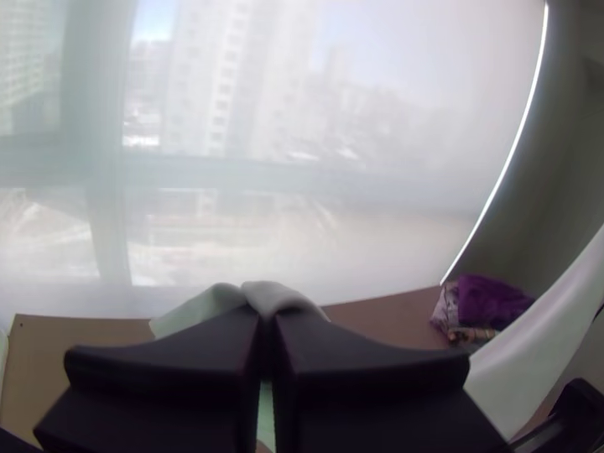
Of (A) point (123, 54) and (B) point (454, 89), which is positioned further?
(B) point (454, 89)

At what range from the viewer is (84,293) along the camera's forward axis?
601 mm

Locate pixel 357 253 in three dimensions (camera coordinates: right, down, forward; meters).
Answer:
(0.176, 0.084, 0.895)

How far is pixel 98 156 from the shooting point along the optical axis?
0.457 m

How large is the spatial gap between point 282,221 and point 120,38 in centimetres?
55.6

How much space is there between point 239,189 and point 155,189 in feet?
0.608

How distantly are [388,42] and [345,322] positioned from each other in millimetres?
632

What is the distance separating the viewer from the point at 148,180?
1.750 feet

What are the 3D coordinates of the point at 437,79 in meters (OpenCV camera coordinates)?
(0.369, -0.384, 0.633)

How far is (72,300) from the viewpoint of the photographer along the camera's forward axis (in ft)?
1.952

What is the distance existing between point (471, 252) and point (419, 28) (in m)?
1.006

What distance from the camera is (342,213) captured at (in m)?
0.778

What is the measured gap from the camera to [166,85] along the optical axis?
445 mm

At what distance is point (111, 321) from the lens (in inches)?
16.64

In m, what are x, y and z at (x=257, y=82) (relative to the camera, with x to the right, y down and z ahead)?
(-0.079, -0.281, 0.509)

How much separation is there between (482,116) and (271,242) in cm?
78.6

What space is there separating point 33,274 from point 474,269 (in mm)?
1789

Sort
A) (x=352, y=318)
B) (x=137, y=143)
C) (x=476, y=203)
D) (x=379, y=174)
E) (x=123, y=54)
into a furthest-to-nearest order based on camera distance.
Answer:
(x=476, y=203) → (x=379, y=174) → (x=352, y=318) → (x=137, y=143) → (x=123, y=54)

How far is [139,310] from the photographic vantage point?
70.8 cm

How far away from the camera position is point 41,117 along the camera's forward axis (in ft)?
1.162

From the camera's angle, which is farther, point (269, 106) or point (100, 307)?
point (100, 307)

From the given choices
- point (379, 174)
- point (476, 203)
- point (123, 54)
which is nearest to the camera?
point (123, 54)

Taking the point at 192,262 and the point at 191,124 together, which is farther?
the point at 192,262
